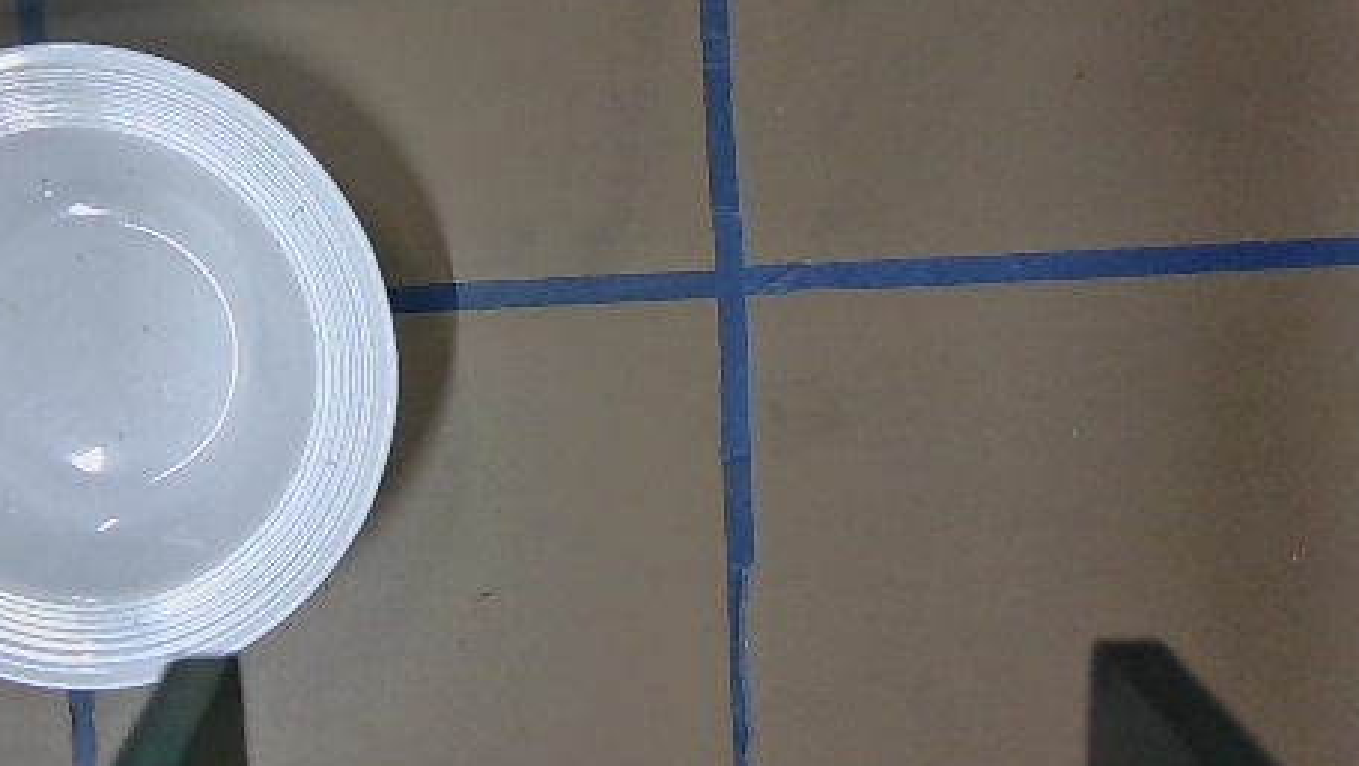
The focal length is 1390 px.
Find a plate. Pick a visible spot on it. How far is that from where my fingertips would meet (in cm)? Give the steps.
Where the fingertips would meet: pixel (656, 678), depth ≈ 16.0 cm
Plate: pixel (75, 341), depth ≈ 50.2 cm
Ahead = object depth - fingertip depth = 50.2 - 16.0 = 34.2 cm
Right of the fingertips ≈ -18.5 cm
Down from the fingertips ≈ 0.1 cm
Distance = √(ahead² + right² + down²) = √(34.2² + (-18.5)² + 0.1²) = 38.9 cm
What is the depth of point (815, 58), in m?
0.49
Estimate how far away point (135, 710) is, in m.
0.52
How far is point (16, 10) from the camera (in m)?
0.50
